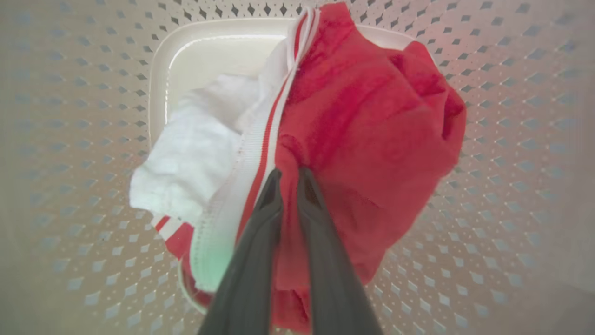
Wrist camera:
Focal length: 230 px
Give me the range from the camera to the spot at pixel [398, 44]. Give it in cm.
Roughly 19.7 centimetres from the viewpoint.
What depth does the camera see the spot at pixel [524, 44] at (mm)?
About 131 millimetres from the camera.
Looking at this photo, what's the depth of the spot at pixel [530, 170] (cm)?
I'd estimate 13.5 centimetres.
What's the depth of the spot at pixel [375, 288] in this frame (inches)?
Depth: 6.6 inches.
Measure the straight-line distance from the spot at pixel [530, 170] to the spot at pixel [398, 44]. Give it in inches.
5.4 inches
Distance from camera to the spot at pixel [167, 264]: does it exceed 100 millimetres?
Yes.
